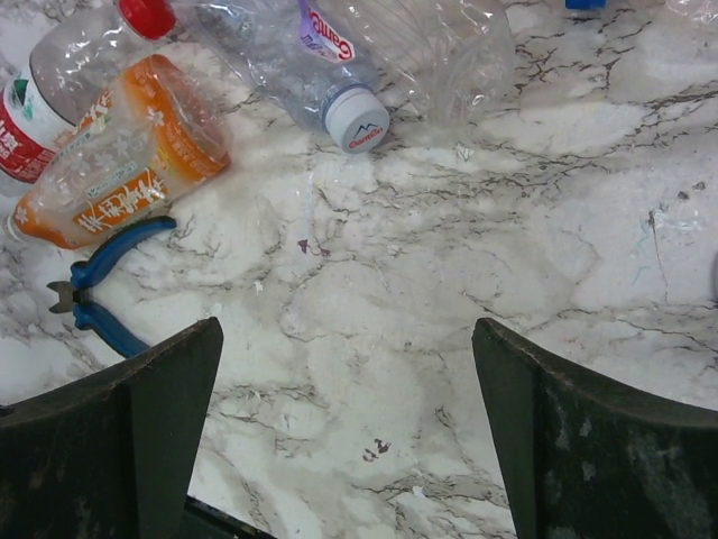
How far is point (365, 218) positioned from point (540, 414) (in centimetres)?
19.1

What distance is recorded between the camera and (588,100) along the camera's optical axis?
8.57 inches

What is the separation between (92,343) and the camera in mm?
380

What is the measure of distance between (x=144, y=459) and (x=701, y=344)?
23.4 cm

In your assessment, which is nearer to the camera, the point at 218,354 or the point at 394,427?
the point at 218,354

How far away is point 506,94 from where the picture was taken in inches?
9.18

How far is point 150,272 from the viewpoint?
0.35 metres

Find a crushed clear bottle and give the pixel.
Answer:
(294, 62)

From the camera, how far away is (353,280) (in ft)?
0.90

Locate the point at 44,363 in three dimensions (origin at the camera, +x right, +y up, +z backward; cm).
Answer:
(-29.9, -8.5, -40.9)

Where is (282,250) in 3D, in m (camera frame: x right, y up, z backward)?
(-0.054, 0.015, -0.295)

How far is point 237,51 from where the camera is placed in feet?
0.98

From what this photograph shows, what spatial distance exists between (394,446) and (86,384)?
0.690ft

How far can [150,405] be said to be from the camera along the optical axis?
0.10 meters

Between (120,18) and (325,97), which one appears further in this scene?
(120,18)

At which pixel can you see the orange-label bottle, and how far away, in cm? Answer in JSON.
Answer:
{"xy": [123, 168], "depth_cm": 30.5}

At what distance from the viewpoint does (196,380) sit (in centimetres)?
13.0

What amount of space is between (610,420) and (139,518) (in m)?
0.10

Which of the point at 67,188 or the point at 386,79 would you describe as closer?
the point at 386,79
